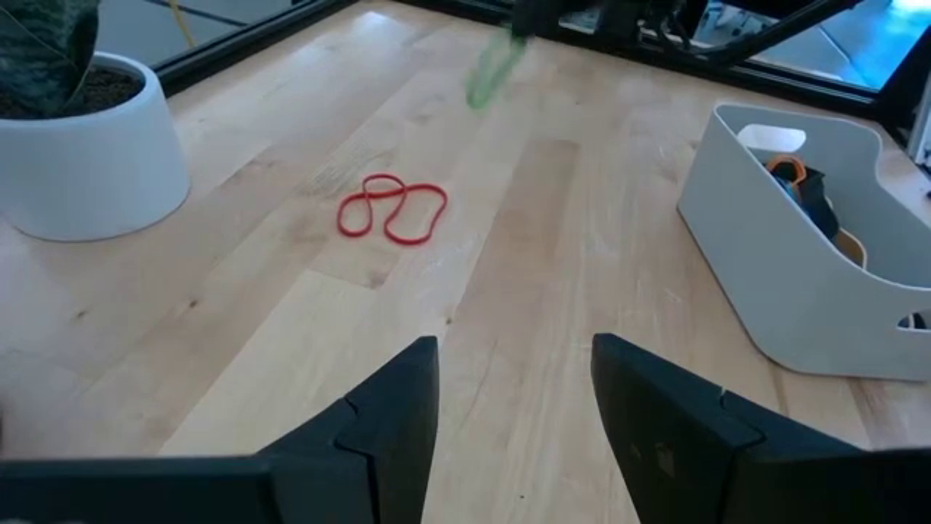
**Question:** the potted plant relative to the jaws, all three axes please
A: right 21.3 centimetres, up 1.2 centimetres and forward 15.5 centimetres
B: left 21.3 centimetres, up 1.2 centimetres and forward 15.5 centimetres
**Answer:** B

